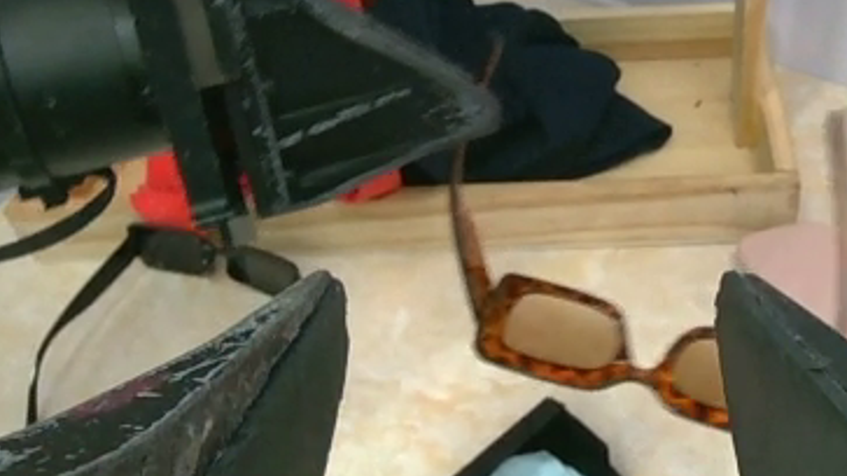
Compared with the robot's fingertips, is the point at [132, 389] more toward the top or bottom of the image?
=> bottom
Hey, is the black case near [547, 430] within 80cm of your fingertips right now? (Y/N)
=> Y
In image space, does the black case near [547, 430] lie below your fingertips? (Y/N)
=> Y
